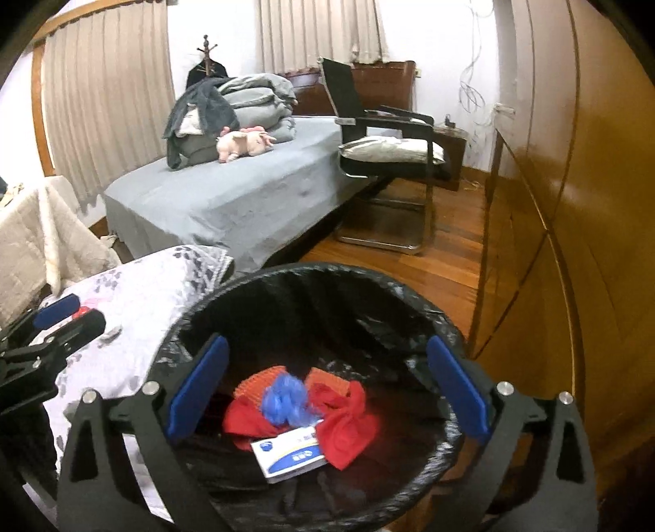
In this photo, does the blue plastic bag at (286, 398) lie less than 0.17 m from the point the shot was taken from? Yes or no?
No.

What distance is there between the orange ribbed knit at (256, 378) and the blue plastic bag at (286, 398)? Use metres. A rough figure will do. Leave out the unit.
0.07

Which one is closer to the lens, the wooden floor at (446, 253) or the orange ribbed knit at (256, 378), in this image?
orange ribbed knit

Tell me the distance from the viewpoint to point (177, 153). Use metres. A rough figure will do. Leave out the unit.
1.24

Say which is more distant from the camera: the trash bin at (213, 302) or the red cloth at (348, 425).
trash bin

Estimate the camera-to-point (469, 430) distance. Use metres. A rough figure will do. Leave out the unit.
0.06

